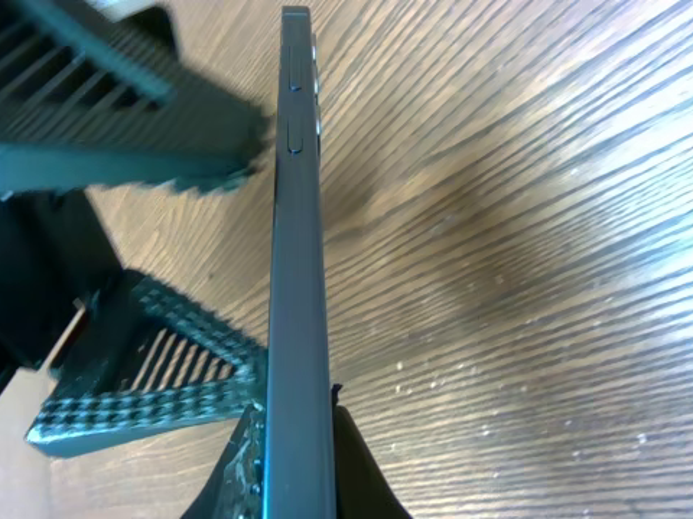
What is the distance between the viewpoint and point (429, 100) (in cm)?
22.6

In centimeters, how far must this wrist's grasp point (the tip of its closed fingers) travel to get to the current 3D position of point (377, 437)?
15.3

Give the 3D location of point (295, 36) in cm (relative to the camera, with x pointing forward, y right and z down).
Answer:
(11.1, -1.2, -5.3)

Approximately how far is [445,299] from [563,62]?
105mm

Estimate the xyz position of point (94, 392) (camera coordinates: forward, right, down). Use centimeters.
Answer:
(14.0, -7.9, 4.2)

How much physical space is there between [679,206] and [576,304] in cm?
4.4

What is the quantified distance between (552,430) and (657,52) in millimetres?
135

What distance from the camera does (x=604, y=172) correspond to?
0.559 feet

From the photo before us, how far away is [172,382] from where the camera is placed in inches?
5.69

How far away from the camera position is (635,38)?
16.6cm

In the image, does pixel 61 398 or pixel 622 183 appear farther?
pixel 622 183

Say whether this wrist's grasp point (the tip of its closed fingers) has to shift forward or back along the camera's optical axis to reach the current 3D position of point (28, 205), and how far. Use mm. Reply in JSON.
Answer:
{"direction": "forward", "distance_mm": 30}

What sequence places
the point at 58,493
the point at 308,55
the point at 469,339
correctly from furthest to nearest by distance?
the point at 58,493 → the point at 469,339 → the point at 308,55

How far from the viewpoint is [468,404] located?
0.202 metres

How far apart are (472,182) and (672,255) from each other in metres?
0.078

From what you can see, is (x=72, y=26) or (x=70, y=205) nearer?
(x=72, y=26)

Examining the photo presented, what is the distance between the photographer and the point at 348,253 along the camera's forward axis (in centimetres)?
25.9

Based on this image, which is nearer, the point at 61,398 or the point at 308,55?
the point at 308,55

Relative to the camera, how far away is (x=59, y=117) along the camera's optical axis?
6.6 cm

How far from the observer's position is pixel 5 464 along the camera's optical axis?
65.1 centimetres

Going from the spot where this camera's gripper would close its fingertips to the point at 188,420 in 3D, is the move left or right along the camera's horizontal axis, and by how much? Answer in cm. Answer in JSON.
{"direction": "left", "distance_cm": 4.0}

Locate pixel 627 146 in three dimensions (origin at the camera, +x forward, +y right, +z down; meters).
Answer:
(0.166, 0.095, -0.039)

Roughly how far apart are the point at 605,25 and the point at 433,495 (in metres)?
0.200

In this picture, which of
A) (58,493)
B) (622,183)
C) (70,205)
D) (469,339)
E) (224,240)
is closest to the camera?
(70,205)

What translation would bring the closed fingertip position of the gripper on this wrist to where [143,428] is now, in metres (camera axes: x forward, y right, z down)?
(0.040, -0.053, 0.016)

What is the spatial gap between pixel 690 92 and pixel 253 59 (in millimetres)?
278

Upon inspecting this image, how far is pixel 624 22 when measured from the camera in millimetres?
168
